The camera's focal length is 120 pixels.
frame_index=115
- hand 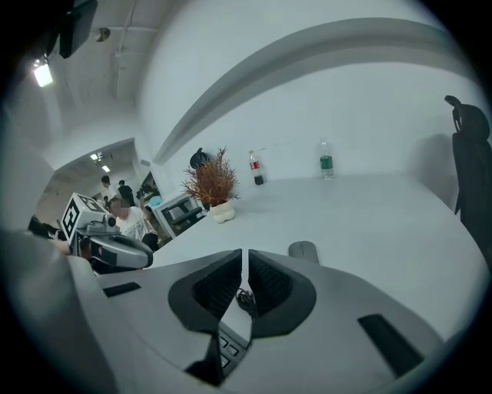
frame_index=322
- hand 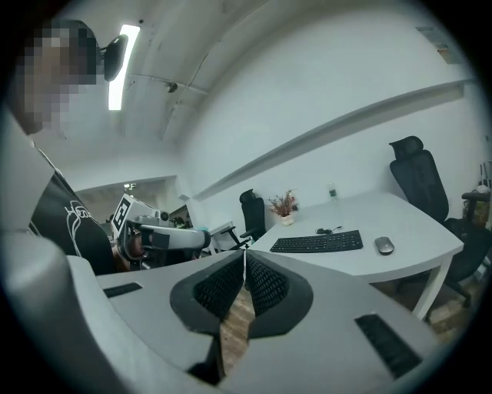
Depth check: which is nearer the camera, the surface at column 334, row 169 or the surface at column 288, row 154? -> surface at column 334, row 169
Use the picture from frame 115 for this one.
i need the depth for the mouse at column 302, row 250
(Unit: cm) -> 22.7
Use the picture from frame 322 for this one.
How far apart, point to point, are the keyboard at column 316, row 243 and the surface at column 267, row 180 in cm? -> 111.5
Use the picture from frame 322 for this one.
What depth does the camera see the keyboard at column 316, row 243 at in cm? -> 47.6
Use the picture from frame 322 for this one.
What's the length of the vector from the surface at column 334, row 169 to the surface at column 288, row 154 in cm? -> 52.6
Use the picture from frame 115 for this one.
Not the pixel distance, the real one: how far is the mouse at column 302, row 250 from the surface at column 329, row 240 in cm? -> 7.3
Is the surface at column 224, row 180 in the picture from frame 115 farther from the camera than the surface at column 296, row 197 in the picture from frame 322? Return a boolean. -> false
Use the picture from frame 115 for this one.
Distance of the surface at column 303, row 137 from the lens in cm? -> 57.1
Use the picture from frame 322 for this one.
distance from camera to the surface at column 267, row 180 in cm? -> 150.3
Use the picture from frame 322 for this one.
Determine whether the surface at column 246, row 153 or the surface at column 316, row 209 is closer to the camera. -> surface at column 316, row 209
